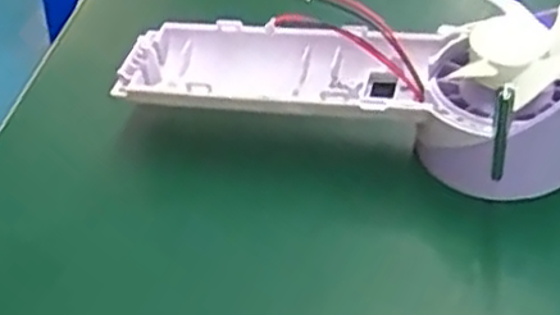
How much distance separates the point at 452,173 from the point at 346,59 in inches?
2.33

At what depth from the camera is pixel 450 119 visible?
0.286m

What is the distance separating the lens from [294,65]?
318 mm

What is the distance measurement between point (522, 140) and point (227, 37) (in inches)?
4.70

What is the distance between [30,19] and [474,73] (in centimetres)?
175.8

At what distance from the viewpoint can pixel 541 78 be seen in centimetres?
28.1

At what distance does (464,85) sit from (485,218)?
0.048m

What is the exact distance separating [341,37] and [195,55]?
0.061 meters

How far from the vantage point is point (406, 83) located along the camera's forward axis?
30.5 cm

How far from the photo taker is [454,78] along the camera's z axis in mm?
293

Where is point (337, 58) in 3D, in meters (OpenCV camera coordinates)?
(0.022, -0.037, 0.320)

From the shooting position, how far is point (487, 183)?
29.4 cm

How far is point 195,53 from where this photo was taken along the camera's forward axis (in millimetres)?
337

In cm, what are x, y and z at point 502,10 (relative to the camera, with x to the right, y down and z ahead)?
(7.8, -5.1, 29.6)

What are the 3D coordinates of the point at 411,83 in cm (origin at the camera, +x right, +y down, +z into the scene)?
(4.7, -2.6, 30.4)

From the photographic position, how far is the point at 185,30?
337 mm

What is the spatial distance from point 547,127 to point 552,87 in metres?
0.016

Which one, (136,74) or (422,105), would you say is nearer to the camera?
(422,105)

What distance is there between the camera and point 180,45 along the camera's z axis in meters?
0.338

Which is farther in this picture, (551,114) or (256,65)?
(256,65)
